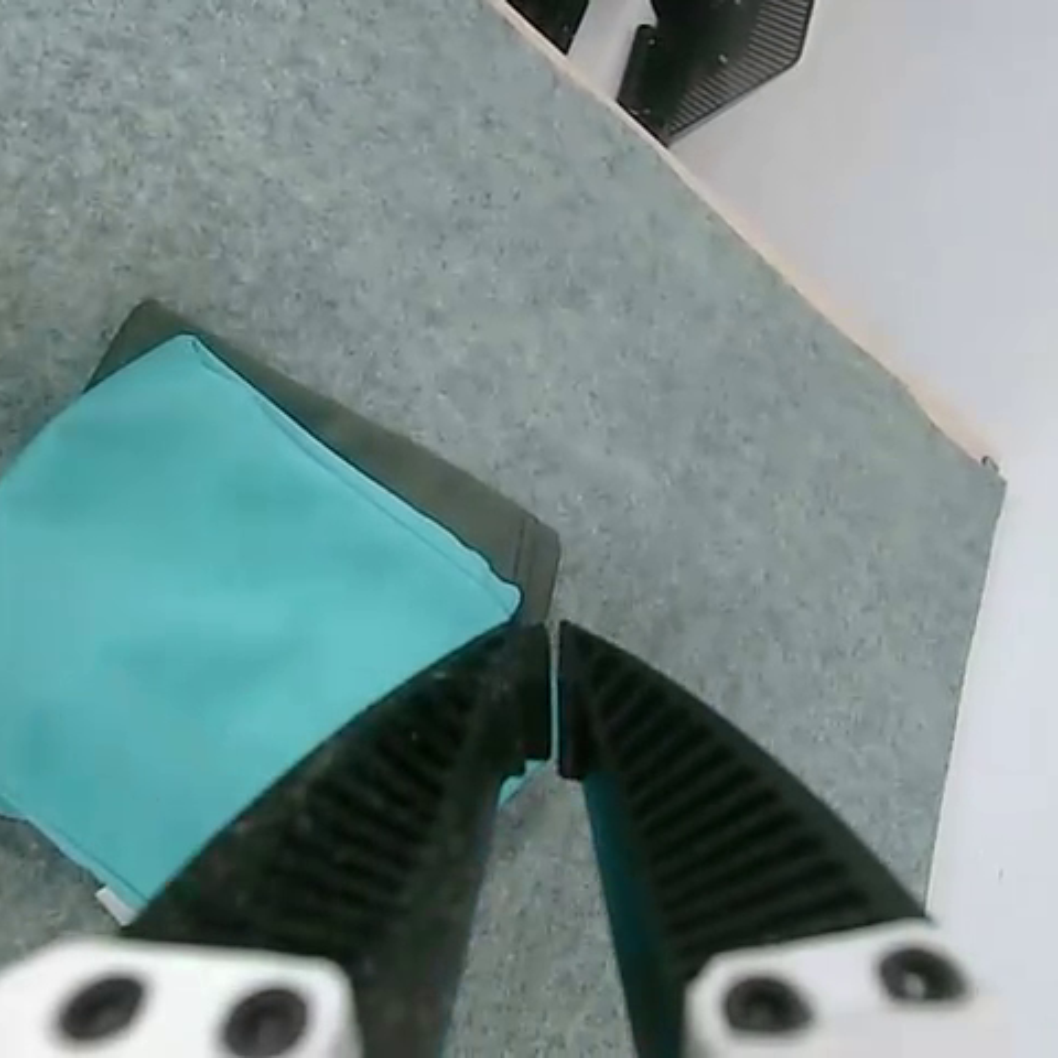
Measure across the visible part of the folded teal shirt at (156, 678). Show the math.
True span ≈ 13.4 cm
Endpoints: (40, 832), (329, 451)
Apparent span = √((329 - 40)² + (832 - 451)²) = 478 px
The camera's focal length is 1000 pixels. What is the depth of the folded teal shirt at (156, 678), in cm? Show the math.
Depth = focal length × true span / apparent span = 1000 × 13.4 / 478 = 28.0 cm
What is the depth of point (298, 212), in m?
0.361
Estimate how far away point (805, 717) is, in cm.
47.9
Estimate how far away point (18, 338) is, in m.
0.301
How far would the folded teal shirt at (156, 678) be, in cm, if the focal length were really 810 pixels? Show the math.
Depth = focal length × true span / apparent span = 810 × 13.4 / 478 = 22.7 cm
